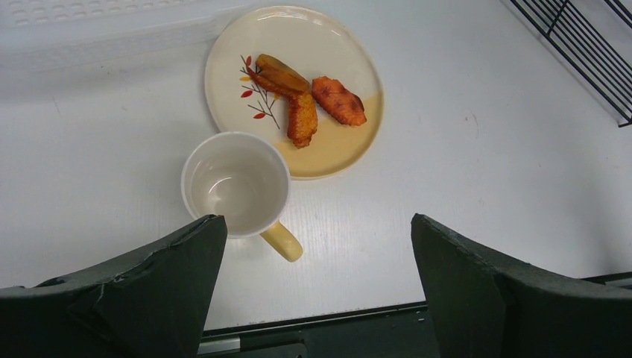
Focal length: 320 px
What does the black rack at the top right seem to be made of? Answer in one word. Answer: Metal
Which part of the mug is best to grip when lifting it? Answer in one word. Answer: Handle
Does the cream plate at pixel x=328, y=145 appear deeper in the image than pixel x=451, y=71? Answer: No.
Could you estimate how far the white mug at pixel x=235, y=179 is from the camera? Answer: 12.9 in.
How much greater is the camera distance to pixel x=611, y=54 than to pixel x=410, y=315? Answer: 7.8 in.
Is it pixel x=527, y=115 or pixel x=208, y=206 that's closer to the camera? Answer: Pixel x=208, y=206.
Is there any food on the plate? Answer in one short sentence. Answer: Yes, there are a few pieces of food on the plate.
